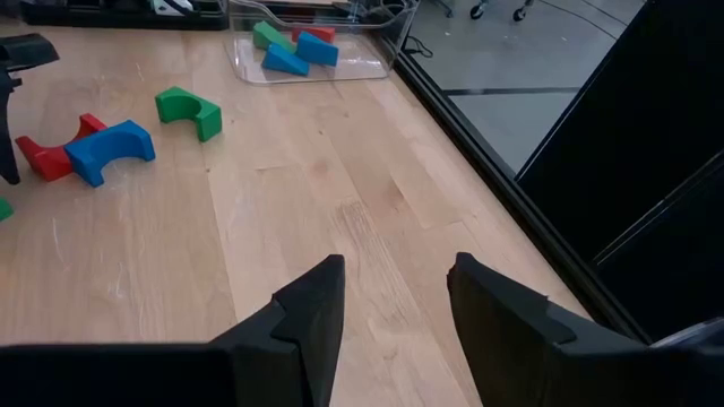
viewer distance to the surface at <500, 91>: 2.5 meters
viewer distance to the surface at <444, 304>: 0.3 meters
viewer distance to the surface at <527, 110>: 2.4 meters
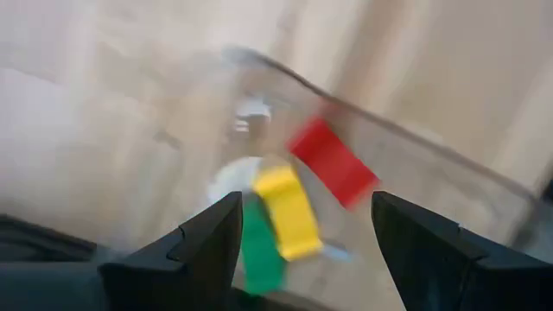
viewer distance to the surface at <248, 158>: 0.2 meters
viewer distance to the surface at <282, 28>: 0.2 meters
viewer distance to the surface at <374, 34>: 0.2 meters
